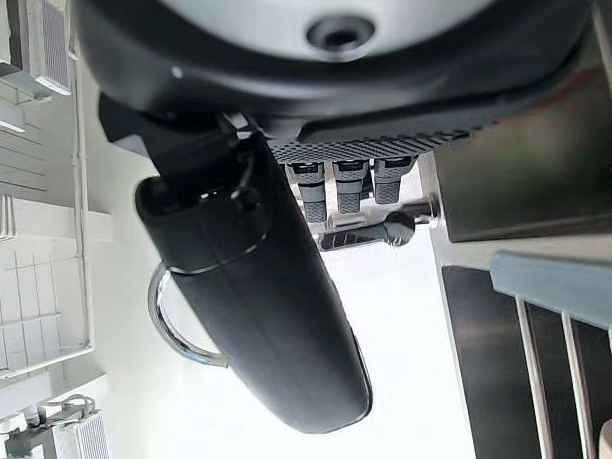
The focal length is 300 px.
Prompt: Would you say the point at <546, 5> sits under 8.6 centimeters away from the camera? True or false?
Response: true

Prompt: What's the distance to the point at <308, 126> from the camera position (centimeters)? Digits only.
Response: 6.2

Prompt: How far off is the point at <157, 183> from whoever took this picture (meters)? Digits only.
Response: 0.062

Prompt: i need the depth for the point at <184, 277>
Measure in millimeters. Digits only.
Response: 66

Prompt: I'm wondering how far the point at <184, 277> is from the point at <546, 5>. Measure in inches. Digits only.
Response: 3.0

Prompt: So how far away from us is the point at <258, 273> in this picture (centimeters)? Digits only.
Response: 6.6

